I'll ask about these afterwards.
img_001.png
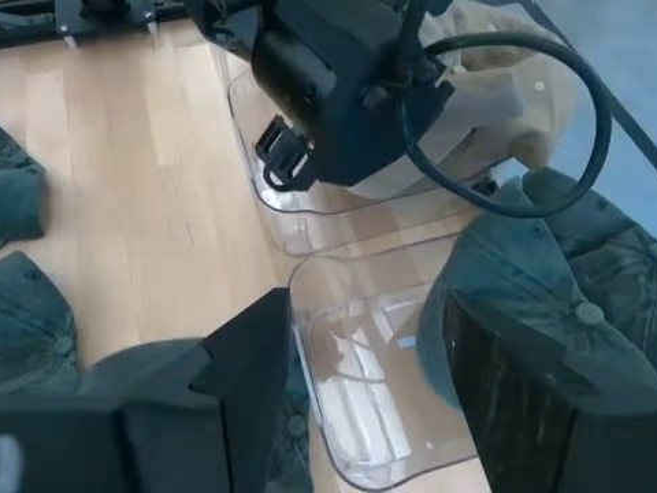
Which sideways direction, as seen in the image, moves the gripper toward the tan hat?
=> right
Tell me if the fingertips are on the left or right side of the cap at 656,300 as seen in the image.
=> left
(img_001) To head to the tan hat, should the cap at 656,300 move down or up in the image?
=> up
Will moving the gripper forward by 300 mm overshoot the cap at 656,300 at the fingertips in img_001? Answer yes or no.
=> yes
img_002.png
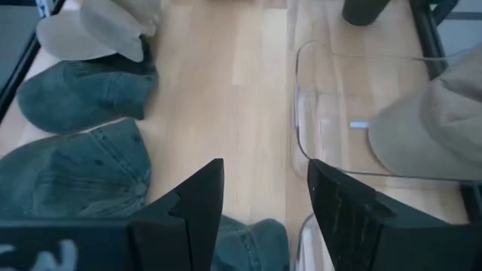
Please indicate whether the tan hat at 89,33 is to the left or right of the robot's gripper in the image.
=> left
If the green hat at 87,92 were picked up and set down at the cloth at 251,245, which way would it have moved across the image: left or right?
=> right
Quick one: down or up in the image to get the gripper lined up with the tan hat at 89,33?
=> up
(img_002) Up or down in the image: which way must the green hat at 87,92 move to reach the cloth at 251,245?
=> down
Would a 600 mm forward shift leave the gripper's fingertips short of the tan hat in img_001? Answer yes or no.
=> no
